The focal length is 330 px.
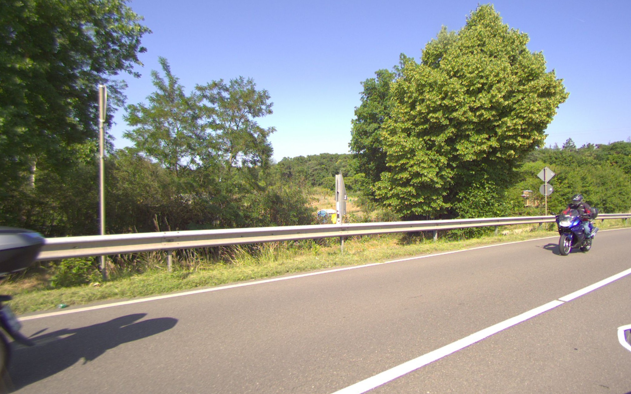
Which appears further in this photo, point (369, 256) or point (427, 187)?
point (427, 187)

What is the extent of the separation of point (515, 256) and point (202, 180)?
14469 millimetres

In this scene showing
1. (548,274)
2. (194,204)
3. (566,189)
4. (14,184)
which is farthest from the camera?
(566,189)

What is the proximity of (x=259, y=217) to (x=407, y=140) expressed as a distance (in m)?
8.68

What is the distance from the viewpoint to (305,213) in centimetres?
1853

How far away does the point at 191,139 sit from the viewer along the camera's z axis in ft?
49.8

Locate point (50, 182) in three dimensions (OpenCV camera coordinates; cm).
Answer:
(-1083, -57, 1340)

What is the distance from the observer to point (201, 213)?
54.9ft

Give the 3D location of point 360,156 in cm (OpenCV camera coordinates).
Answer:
(402, -352, 2932)

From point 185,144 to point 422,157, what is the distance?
10.5 m

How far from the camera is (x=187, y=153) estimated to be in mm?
17202

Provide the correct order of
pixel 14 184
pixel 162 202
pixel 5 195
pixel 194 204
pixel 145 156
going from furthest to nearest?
pixel 145 156 → pixel 194 204 → pixel 162 202 → pixel 5 195 → pixel 14 184

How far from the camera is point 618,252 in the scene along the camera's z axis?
9.24m

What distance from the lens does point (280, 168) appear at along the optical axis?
1983 cm

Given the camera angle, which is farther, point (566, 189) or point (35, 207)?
point (566, 189)

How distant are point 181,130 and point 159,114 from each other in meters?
1.19

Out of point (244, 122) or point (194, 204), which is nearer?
point (244, 122)

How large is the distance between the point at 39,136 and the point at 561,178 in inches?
1731

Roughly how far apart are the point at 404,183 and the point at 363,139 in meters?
6.86

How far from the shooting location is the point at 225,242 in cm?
623

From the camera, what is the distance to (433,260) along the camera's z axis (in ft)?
25.5

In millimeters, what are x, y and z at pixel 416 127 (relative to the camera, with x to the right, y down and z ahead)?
(4733, -3125, 15179)

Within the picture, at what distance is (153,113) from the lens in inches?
551
